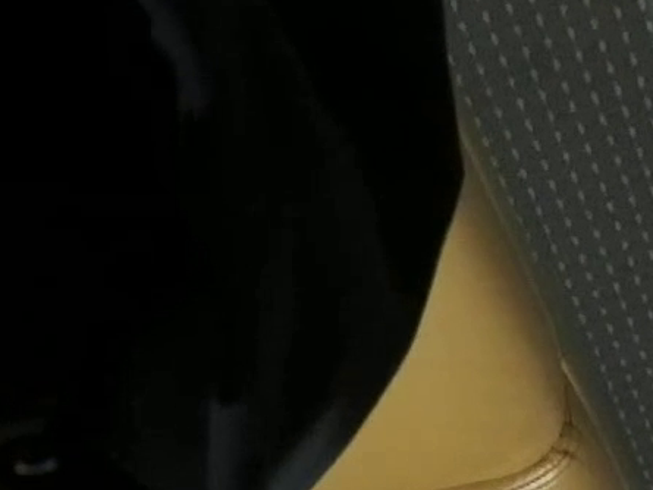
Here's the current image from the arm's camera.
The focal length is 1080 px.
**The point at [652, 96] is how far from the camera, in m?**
1.23 m

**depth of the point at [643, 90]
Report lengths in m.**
1.23 m

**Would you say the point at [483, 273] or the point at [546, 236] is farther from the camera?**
The point at [546, 236]

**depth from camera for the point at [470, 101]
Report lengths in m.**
1.24 m

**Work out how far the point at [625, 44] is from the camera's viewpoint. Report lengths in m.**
1.20 m

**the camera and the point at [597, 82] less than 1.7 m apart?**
Yes

